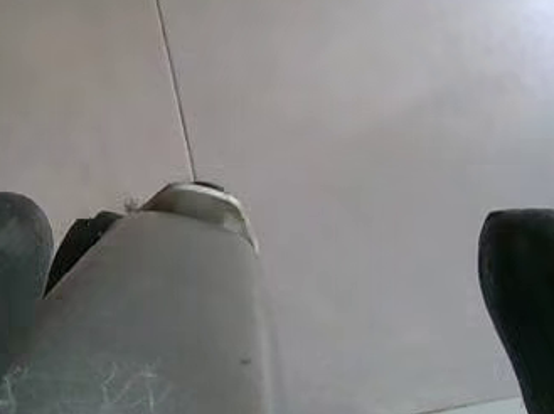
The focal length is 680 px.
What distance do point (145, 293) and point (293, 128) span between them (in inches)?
18.78

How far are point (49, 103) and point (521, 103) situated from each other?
42.9cm

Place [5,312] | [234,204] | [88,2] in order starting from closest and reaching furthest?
[5,312] < [234,204] < [88,2]

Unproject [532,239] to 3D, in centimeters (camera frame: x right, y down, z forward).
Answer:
(3.3, 0.4, 9.2)

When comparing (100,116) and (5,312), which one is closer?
(5,312)

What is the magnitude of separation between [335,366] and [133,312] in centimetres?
52.8

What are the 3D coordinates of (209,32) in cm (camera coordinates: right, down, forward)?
(-6.1, -15.8, 60.5)

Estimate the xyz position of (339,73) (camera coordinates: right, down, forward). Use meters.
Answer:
(0.055, -0.121, 0.618)

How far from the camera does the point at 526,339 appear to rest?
0.095 m

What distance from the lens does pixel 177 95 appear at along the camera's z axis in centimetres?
60.9

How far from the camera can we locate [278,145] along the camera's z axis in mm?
622

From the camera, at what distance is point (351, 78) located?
0.619 m

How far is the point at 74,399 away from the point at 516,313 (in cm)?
7.0

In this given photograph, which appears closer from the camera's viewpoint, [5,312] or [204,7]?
[5,312]

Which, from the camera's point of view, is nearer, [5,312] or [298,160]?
[5,312]

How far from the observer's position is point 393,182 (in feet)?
2.079

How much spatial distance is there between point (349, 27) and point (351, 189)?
146 mm

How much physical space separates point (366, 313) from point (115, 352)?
0.533 metres

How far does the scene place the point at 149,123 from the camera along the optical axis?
0.611 meters

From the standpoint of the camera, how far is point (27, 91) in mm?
598

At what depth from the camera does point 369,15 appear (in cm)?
61.5

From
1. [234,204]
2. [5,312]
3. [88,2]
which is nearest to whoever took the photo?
[5,312]

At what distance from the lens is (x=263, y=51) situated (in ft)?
2.003
